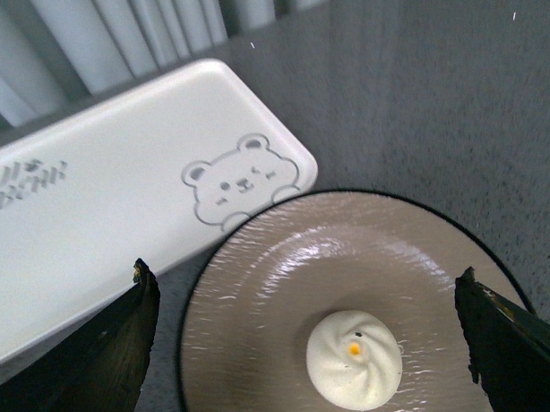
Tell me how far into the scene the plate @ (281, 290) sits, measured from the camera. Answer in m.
Its depth is about 0.260 metres.
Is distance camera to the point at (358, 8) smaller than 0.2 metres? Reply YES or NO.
NO
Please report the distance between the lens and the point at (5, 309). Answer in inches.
It's about 11.9 inches away.
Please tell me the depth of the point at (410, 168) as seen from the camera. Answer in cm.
Approximately 34.7 centimetres.
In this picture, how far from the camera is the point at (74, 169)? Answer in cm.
The camera is 40.4 centimetres from the point at (74, 169).
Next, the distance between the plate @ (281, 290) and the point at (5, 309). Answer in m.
Roughly 0.242 metres in a straight line.
